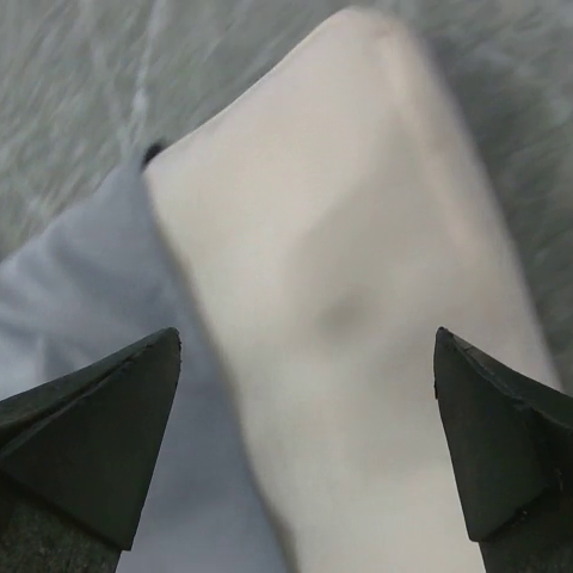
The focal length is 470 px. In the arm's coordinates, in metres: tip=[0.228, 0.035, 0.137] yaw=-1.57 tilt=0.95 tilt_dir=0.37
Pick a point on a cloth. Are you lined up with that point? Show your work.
Cloth: at (20, 321)
Where the gripper would land if it went straight down: (360, 328)
Error right in the image ≈ -0.220 m
Error up in the image ≈ -0.006 m
Image right, in the arm's axes = (cos(yaw), sin(yaw)) = (cos(-1.57), sin(-1.57)) = (0.001, -1.000)
Image up, in the arm's axes = (-sin(yaw), cos(yaw)) = (1.000, 0.001)
Move = error right · image right + error up · image up = -0.220 · (0.001, -1.000) + (-0.006) · (1.000, 0.001) = (-0.006, 0.220) m
New position = tip + move = (0.228, 0.035) + (-0.006, 0.220) = (0.222, 0.255) m
Length of the move = √((-0.006)² + 0.220²) = 0.220 m
Lined up (within 0.02 m)? 0.220 ≥ 0.02, so no
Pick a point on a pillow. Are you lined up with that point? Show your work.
Pillow: at (328, 215)
Where the gripper would land if it went straight down: (360, 328)
Error right in the image ≈ -0.014 m
Error up in the image ≈ 0.046 m
Image right, in the arm's axes = (cos(yaw), sin(yaw)) = (cos(-1.57), sin(-1.57)) = (0.001, -1.000)
Image up, in the arm's axes = (-sin(yaw), cos(yaw)) = (1.000, 0.001)
Move = error right · image right + error up · image up = -0.014 · (0.001, -1.000) + 0.046 · (1.000, 0.001) = (0.046, 0.014) m
New position = tip + move = (0.228, 0.035) + (0.046, 0.014) = (0.274, 0.049) m
Length of the move = √(0.046² + 0.014²) = 0.048 m
Lined up (within 0.02 m)? 0.048 ≥ 0.02, so no
